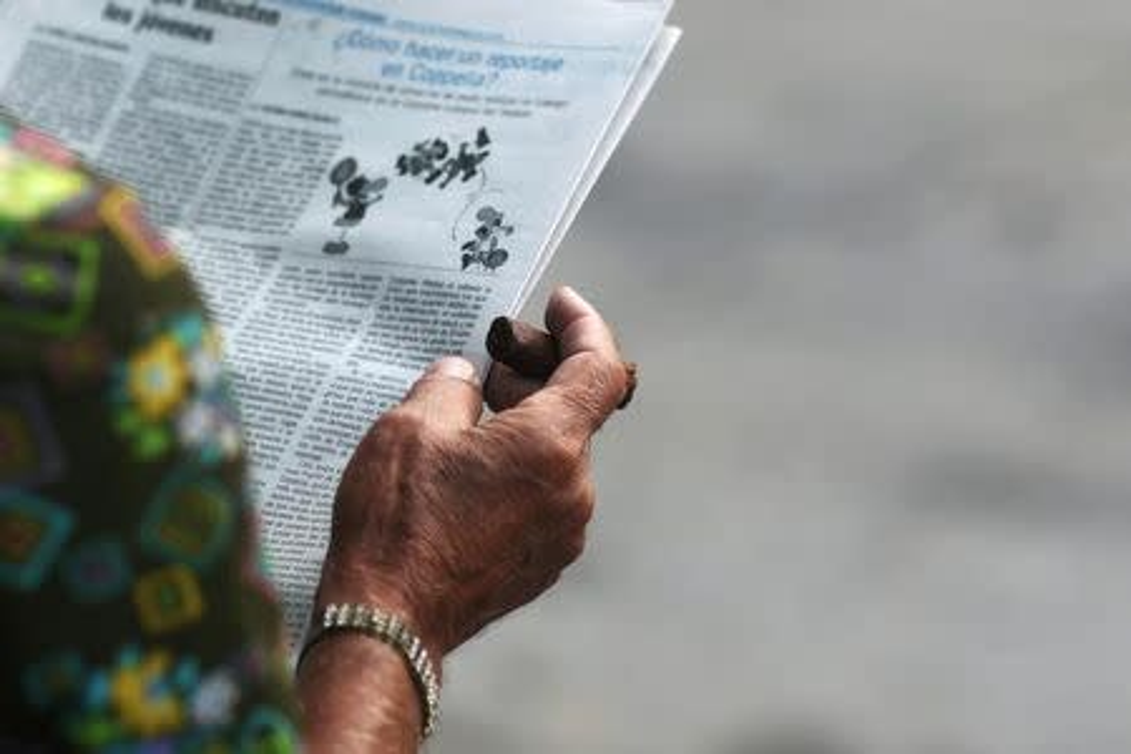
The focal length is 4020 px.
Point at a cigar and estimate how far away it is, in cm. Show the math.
Location: (539, 353)
Edge pixels: (488, 335), (634, 388)
Span in pixels = √((634 − 488)² + (388 − 335)²) = 155 px
Physical span ≈ 5.8 cm
Depth = focal length × physical span / span in pixels = 4020 × 5.8 / 155 = 150.4 cm
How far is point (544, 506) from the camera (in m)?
1.453
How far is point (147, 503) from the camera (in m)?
1.051
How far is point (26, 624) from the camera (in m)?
1.042
